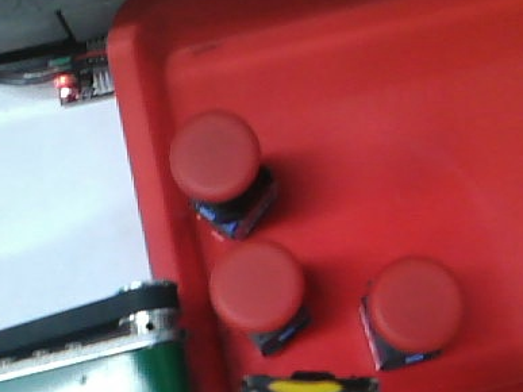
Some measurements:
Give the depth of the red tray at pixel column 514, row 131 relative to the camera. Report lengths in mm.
About 355 mm.

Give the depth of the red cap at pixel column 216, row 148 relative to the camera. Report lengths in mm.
About 277 mm.

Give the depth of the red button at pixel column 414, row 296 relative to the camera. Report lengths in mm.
About 260 mm.

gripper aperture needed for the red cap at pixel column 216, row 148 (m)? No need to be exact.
Looks like 0.04 m.

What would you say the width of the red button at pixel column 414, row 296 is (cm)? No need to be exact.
Just about 4 cm.

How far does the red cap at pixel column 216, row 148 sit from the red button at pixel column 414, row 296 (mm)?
I get 101 mm.

